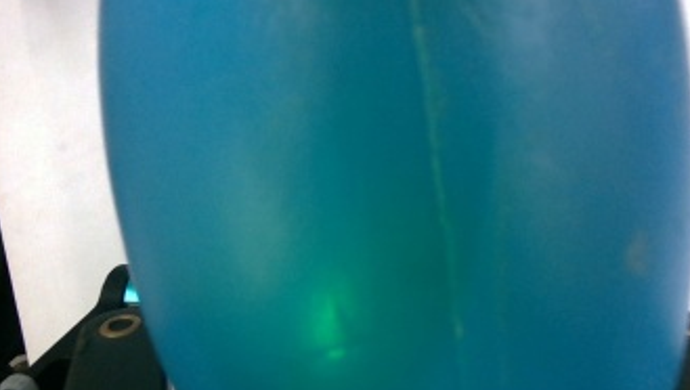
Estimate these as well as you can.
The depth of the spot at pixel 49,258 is 21 cm.
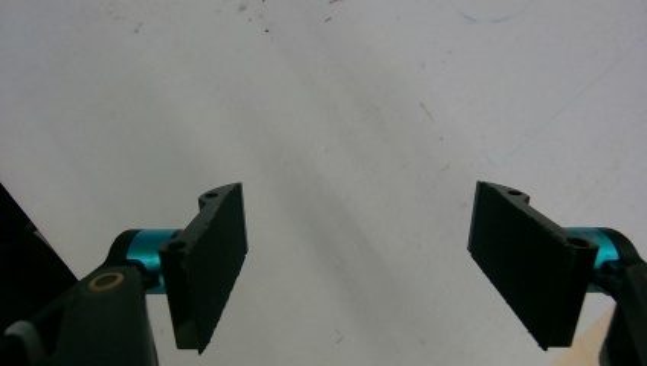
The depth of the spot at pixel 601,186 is 23 cm.
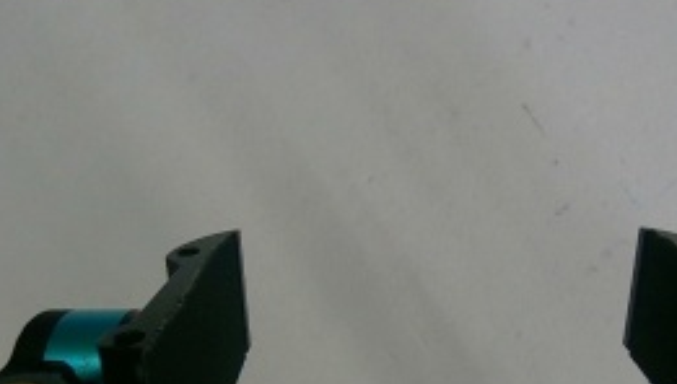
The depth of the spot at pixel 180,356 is 8 cm.
